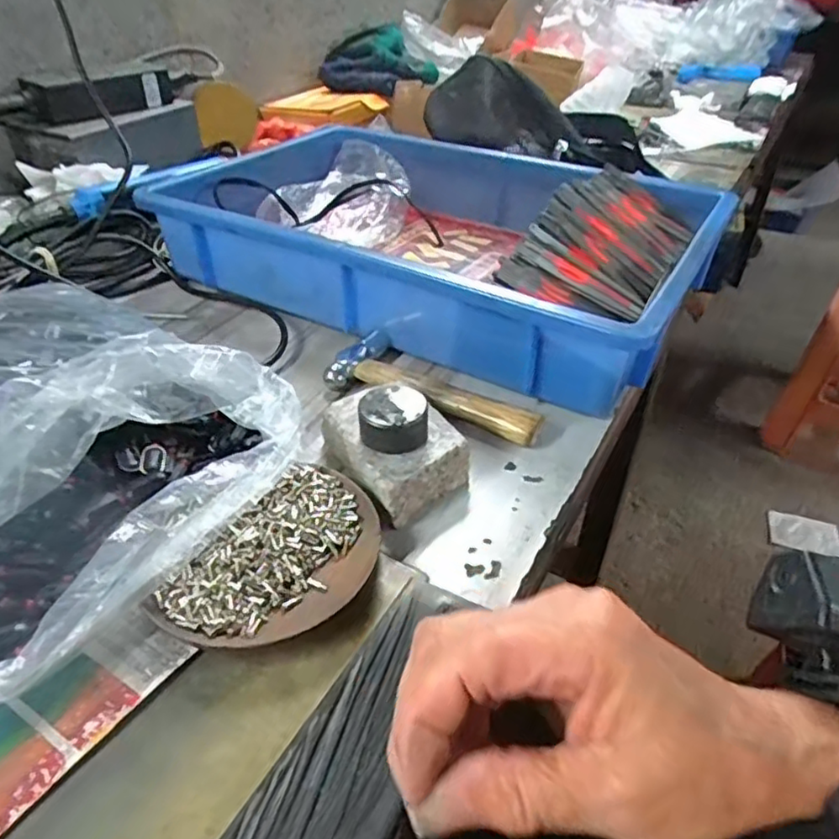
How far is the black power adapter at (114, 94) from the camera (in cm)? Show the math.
Opposite edges: (24, 103), (173, 89)
Physical size ≈ 14.7 cm
Size in pixels = √((173 - 24)² + (103 - 89)²) = 150 px
Focal length ≈ 640 px
Depth = focal length × physical size / size in pixels = 640 × 14.7 / 150 = 62.7 cm
